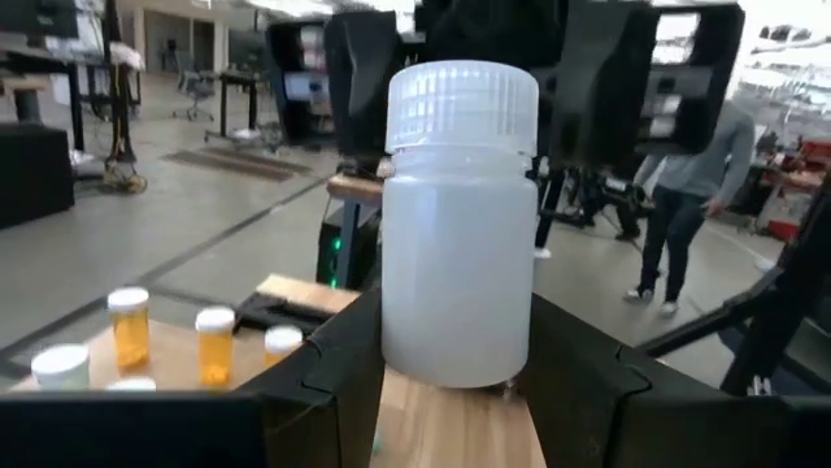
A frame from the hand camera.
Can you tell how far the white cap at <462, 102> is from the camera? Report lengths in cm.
~8 cm

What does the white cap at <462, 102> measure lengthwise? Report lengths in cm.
~3 cm

